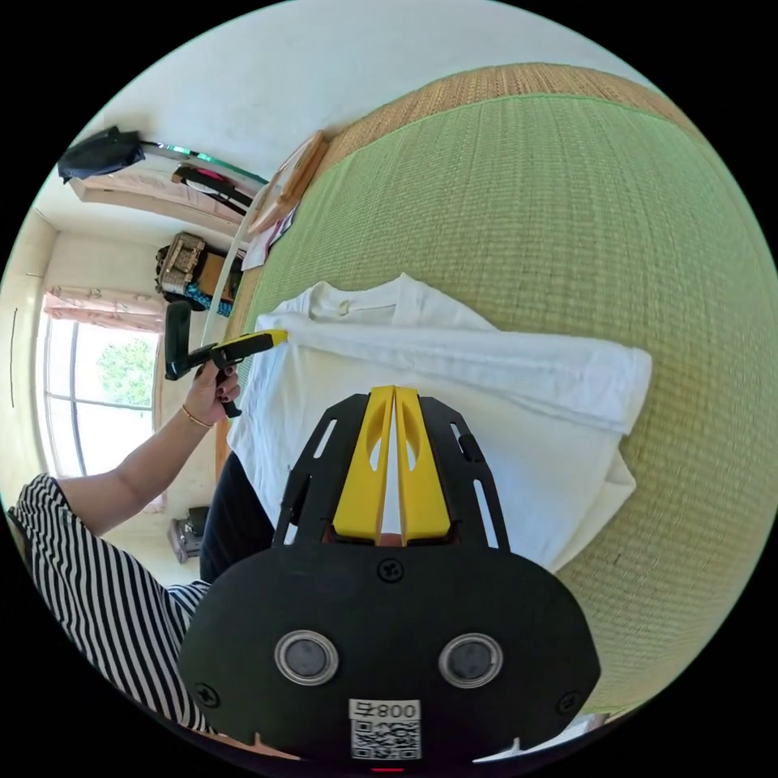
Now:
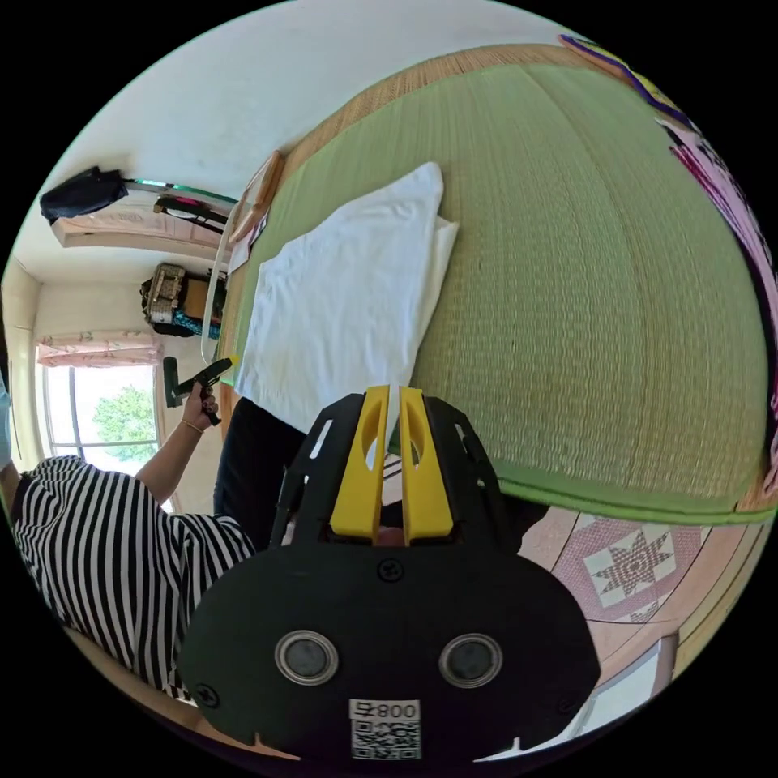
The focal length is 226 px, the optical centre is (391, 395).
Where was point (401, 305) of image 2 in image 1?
hidden
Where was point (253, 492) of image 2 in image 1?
hidden
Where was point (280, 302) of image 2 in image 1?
[287, 370]
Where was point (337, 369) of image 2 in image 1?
hidden
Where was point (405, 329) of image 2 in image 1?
hidden
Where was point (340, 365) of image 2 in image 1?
hidden
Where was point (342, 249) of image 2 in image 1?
[394, 358]
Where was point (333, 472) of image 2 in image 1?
on the gripper
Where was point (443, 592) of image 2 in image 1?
on the gripper
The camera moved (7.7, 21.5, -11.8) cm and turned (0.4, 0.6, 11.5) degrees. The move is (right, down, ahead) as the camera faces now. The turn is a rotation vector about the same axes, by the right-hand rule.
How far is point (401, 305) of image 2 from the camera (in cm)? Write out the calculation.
Match in image 1: hidden, so can't triangulate
Estimated depth ≈ 26.0 cm
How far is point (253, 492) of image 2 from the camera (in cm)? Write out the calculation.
Match in image 1: hidden, so can't triangulate
Estimated depth ≈ 45.6 cm
